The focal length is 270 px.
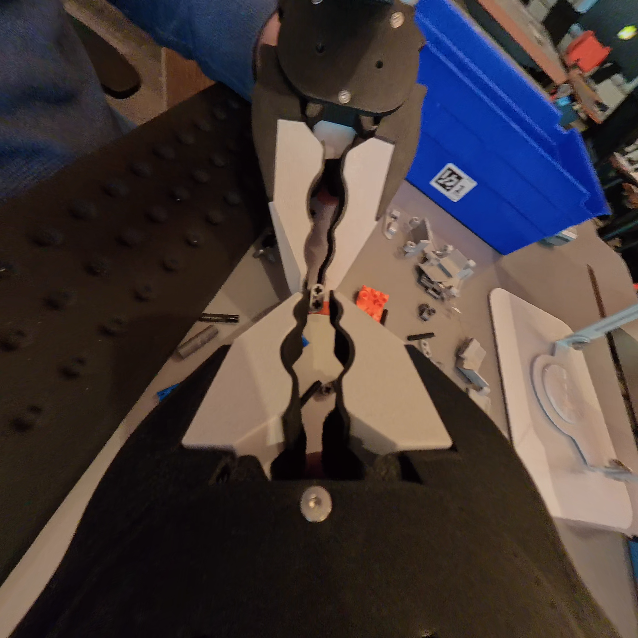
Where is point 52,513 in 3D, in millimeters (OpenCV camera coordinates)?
(-105, 76, 105)

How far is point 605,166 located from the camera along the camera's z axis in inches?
80.81

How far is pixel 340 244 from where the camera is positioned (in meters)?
0.156

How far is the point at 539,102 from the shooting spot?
14.60 inches

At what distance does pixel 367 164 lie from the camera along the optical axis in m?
0.149

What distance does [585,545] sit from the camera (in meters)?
0.229

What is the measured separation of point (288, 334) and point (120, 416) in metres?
0.091

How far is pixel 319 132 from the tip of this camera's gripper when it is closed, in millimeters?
98

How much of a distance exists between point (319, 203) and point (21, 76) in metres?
0.190

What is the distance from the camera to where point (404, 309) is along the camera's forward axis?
24.5cm

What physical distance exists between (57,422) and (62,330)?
1.52 inches

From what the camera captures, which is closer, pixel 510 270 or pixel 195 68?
pixel 510 270

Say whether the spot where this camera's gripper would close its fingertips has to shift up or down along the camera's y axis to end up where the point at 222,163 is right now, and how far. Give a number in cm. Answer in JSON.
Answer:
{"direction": "up", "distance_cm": 9.6}

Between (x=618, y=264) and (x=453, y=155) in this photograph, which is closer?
(x=453, y=155)

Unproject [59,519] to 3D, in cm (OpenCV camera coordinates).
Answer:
(-10.6, 8.2, 10.9)

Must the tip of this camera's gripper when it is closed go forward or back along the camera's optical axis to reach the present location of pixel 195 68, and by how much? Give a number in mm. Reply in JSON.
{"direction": "forward", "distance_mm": 377}

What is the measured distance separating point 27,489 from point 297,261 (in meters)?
0.145

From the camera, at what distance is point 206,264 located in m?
0.161

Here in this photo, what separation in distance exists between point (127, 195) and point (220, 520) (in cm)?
17.5

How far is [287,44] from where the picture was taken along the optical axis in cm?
13.0

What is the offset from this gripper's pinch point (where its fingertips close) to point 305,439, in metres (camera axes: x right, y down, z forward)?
(-0.008, 0.088, 0.010)

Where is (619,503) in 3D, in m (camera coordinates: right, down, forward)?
(0.297, 0.182, 0.264)

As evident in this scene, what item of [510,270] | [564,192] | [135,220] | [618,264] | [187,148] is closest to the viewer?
[135,220]

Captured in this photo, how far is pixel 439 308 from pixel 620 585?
27.7 cm

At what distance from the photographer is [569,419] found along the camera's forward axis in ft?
0.878

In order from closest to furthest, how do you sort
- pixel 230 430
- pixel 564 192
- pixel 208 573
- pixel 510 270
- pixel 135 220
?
pixel 208 573 < pixel 230 430 < pixel 135 220 < pixel 564 192 < pixel 510 270
